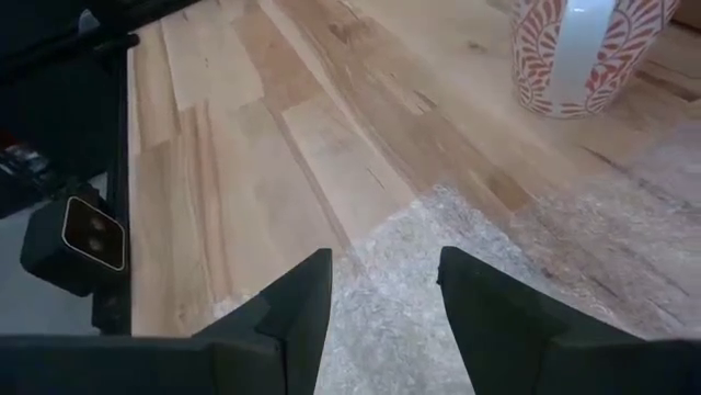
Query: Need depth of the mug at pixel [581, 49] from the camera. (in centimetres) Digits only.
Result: 18.0
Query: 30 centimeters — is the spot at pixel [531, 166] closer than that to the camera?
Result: Yes.
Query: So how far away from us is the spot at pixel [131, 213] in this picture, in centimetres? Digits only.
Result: 28.6
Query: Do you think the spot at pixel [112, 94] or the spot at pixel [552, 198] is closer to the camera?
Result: spot at pixel [552, 198]
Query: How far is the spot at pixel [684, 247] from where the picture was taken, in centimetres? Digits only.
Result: 17.4
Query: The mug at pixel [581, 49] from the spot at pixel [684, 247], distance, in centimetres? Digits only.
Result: 11.0
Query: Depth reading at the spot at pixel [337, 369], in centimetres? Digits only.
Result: 18.0
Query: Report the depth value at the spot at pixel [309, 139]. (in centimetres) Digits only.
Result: 28.6
